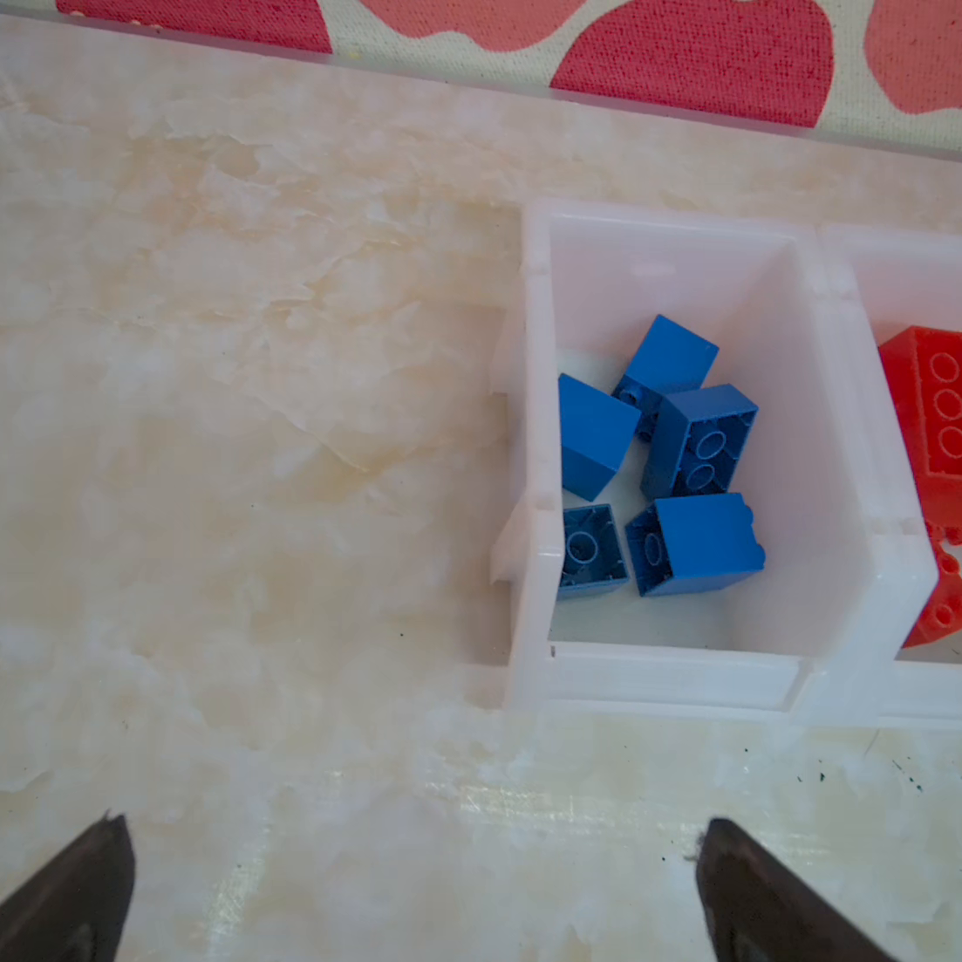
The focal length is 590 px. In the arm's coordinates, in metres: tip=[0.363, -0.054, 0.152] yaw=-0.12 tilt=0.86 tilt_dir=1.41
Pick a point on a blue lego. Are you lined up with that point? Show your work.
Blue lego: at (696, 550)
Spot straight below the gripper: (391, 806)
Error right in the image ≈ 0.120 m
Error up in the image ≈ 0.087 m
Image right, in the arm's axes = (cos(yaw), sin(yaw)) = (cos(-0.12), sin(-0.12)) = (0.993, -0.120)
Image up, in the arm's axes = (-sin(yaw), cos(yaw)) = (0.120, 0.993)
Move = error right × image right + error up × image up = 0.120 × (0.993, -0.120) + 0.087 × (0.120, 0.993) = (0.130, 0.072) m
Goal = tip + move = (0.363, -0.054) + (0.130, 0.072) = (0.493, 0.018) m
Distance to move = √(0.130² + 0.072²) = 0.149 m
Lined up (within 0.02 m)? 0.149 ≥ 0.02, so no
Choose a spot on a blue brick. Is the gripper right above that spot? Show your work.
Blue brick: at (672, 361)
Spot straight below the gripper: (391, 806)
Error right in the image ≈ 0.126 m
Error up in the image ≈ 0.171 m
Image right, in the arm's axes = (cos(yaw), sin(yaw)) = (cos(-0.12), sin(-0.12)) = (0.993, -0.120)
Image up, in the arm's axes = (-sin(yaw), cos(yaw)) = (0.120, 0.993)
Move = error right × image right + error up × image up = 0.126 × (0.993, -0.120) + 0.171 × (0.120, 0.993) = (0.146, 0.155) m
Goal = tip + move = (0.363, -0.054) + (0.146, 0.155) = (0.509, 0.101) m
Distance to move = √(0.146² + 0.155²) = 0.213 m
Lined up (within 0.02 m)? 0.213 ≥ 0.02, so no
